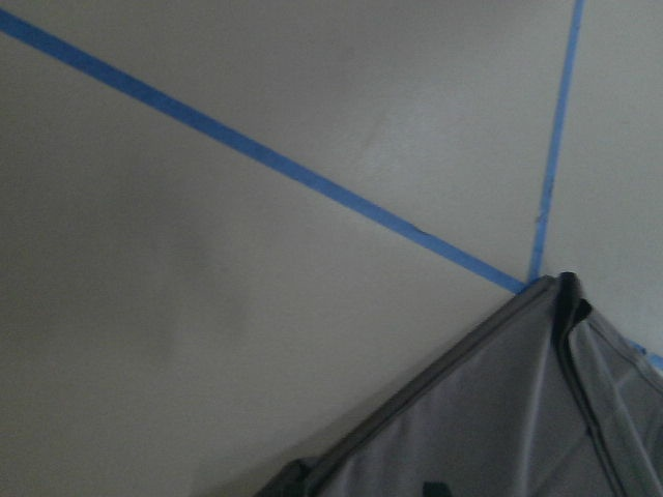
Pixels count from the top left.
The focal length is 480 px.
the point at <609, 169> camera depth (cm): 36.1
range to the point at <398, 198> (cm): 27.8
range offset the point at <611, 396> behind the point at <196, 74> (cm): 7.6
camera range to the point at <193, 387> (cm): 21.8
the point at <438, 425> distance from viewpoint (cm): 26.2
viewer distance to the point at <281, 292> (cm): 24.2
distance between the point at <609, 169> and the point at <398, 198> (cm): 19.2
